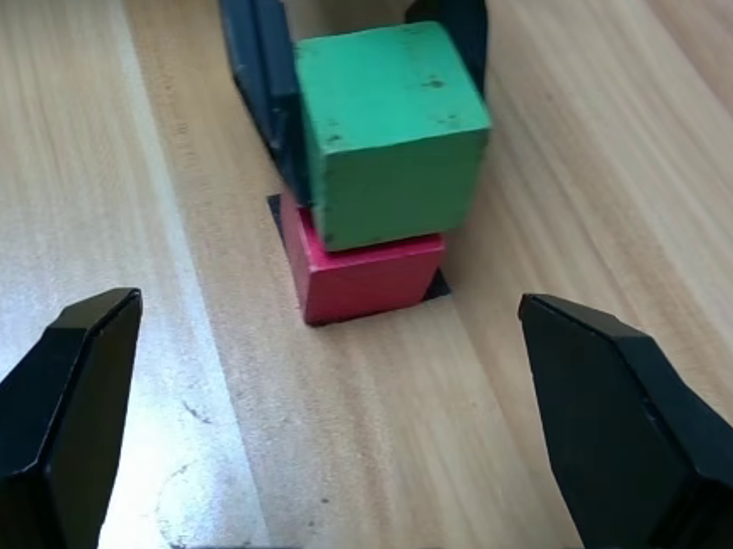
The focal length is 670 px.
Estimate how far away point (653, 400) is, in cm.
8.7
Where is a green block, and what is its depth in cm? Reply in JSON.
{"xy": [395, 113], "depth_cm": 15.9}
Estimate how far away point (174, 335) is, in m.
0.22
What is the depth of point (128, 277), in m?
0.23
